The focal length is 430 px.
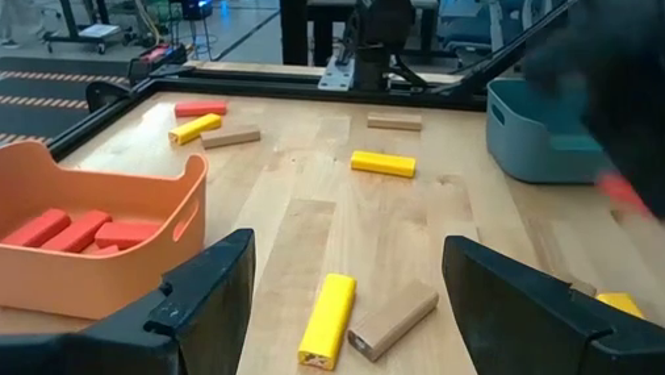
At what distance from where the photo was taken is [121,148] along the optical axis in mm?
544

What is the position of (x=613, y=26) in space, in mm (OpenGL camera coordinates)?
(129, 74, -199)

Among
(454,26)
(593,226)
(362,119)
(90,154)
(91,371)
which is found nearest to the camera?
(91,371)

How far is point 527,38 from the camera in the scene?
0.610 metres

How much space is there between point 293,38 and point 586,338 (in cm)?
125.9

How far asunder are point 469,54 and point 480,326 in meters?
2.577

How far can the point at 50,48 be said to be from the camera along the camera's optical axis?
12.872 feet

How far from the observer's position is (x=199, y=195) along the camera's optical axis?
0.338 metres

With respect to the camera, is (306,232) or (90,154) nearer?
(306,232)

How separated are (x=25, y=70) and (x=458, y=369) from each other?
13.779 ft

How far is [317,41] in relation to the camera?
1235 mm

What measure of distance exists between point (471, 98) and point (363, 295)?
43.4 centimetres

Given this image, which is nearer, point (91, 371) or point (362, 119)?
point (91, 371)

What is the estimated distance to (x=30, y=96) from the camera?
289.8cm

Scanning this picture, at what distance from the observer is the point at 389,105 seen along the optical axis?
26.71 inches

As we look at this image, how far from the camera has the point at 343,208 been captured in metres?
0.442

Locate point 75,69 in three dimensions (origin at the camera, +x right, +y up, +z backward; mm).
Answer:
(-2133, 981, -3430)

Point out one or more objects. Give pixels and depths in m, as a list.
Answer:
- tan block (393, 320): 0.304 m
- yellow block (327, 319): 0.303 m
